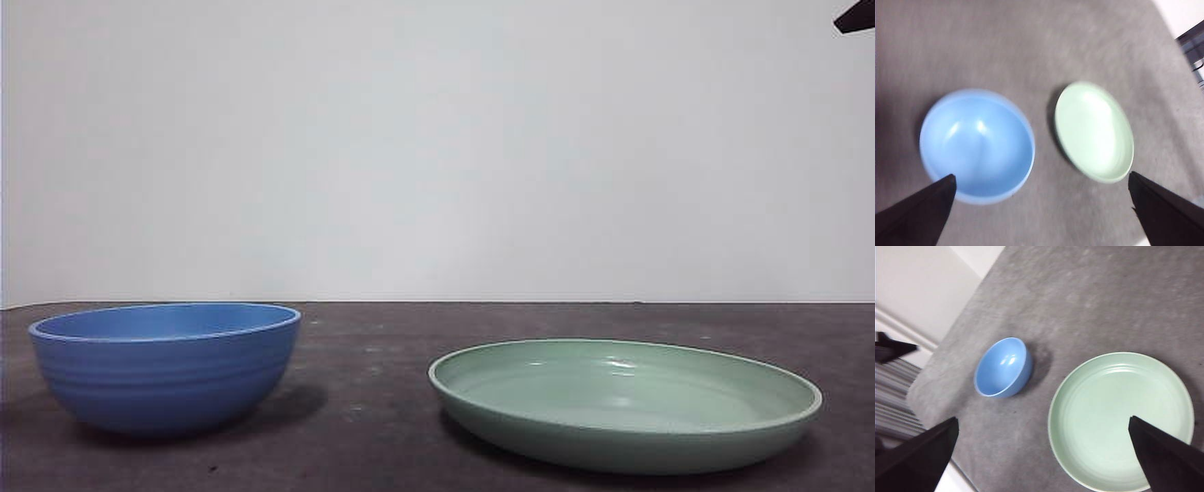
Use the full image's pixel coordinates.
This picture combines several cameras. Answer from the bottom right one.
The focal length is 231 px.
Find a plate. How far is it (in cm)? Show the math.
Pixel: (1120, 419)
Endpoints: (1068, 474), (1167, 366)
Size in the image = √((1167 − 1068)² + (474 − 366)²) = 147 px
Actual size ≈ 19.5 cm
Distance from the camera = focal length × actual size ÷ size in the image = 231 × 19.5 ÷ 147 = 30.6 cm
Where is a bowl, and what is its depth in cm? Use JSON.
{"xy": [1002, 368], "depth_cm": 52.7}
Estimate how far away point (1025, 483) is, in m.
0.37
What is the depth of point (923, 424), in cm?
61.7
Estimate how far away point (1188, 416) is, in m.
0.27
